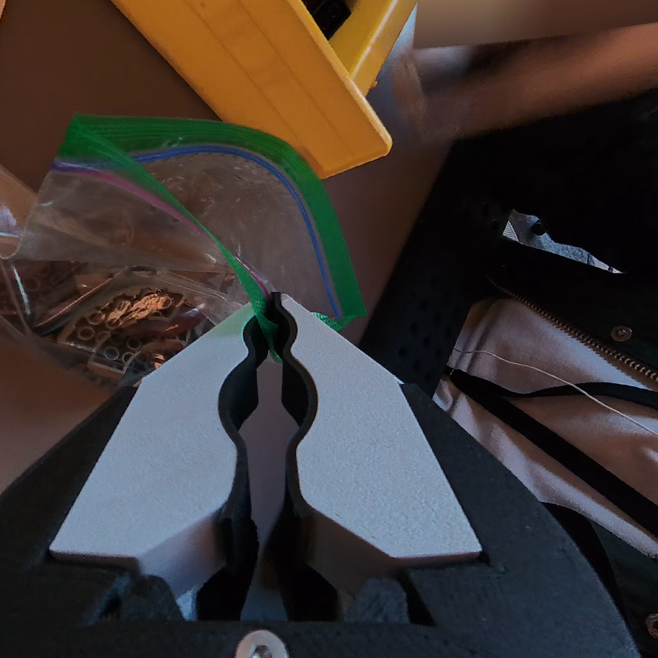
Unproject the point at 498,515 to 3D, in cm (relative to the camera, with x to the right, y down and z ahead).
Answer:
(2.5, 2.9, 7.2)

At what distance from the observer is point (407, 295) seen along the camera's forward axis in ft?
1.170

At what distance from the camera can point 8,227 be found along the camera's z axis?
141mm

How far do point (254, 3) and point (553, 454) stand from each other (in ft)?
1.084

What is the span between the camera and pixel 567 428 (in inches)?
13.64

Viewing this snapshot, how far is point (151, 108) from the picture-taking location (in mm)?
213

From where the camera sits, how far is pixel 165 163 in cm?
12.4

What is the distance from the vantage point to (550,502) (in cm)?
33.1

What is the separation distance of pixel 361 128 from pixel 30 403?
185mm

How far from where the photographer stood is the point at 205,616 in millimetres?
279

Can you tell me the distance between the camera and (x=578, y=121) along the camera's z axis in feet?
1.162

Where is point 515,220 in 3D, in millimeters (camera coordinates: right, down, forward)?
(178, -104, 477)

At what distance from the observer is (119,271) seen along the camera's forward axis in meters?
0.127

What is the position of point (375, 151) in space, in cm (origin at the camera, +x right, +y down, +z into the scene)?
(1.8, -7.2, 19.2)
